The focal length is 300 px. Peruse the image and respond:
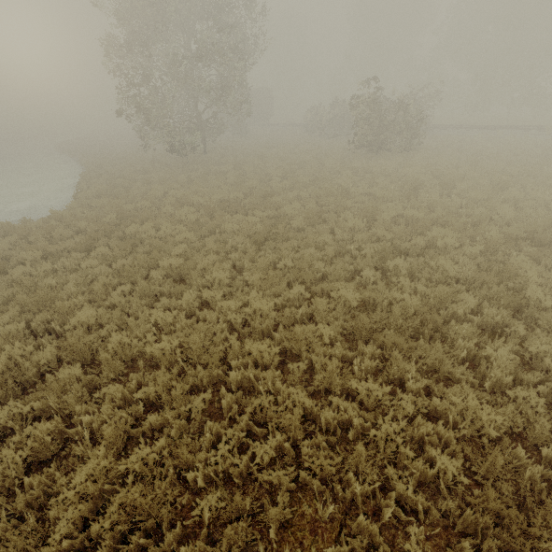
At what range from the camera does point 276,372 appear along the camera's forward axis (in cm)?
527

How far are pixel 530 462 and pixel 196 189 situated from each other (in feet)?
51.7

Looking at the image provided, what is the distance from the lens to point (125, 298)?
24.1 feet

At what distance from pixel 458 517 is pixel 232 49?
2491 centimetres

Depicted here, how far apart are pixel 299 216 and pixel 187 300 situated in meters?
6.55

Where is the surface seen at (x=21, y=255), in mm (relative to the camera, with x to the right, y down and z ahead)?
(-8809, -705, 10054)

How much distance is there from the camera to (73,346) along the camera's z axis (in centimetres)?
564

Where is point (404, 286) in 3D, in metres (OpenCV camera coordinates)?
(2.98, 0.24, 7.03)

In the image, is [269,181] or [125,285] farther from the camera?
[269,181]

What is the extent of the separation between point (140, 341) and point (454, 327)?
21.2 feet

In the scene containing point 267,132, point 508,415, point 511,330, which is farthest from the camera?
point 267,132

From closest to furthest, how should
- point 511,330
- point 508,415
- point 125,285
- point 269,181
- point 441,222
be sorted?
1. point 508,415
2. point 511,330
3. point 125,285
4. point 441,222
5. point 269,181

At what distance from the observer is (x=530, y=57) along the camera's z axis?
29.4 meters

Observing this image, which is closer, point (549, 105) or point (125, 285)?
point (125, 285)

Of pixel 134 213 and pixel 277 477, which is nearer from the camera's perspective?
pixel 277 477

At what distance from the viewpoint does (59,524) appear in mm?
3275

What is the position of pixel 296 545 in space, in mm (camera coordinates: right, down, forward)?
(231, 3090, 3384)

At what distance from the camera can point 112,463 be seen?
3733 millimetres

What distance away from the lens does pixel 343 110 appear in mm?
29660

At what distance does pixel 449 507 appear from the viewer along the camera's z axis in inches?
143

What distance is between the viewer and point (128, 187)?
18089 millimetres
